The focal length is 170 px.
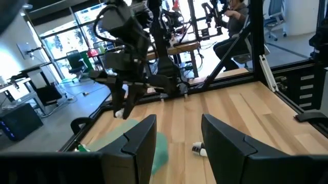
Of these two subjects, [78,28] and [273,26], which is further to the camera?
[78,28]

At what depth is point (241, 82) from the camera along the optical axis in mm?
698

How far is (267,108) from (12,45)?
4.746m

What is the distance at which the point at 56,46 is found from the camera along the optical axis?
14.699 feet

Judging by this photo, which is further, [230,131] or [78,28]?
[78,28]

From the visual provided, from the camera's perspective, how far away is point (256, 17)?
585 millimetres

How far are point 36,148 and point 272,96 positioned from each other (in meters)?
2.915

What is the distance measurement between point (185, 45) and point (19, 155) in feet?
6.555

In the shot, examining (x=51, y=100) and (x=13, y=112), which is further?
(x=51, y=100)

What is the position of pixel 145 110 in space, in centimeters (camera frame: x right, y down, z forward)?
(-8.5, 7.4, 71.6)

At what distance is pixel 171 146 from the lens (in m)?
0.475

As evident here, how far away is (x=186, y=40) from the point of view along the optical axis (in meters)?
2.035

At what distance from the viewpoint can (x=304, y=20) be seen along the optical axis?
359.4 centimetres

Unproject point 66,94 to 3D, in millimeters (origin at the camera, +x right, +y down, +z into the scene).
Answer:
(-2480, 18, 4145)

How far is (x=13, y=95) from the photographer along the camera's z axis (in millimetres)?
3057

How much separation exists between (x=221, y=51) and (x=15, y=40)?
4.237 metres

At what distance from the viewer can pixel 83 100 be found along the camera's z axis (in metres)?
3.634
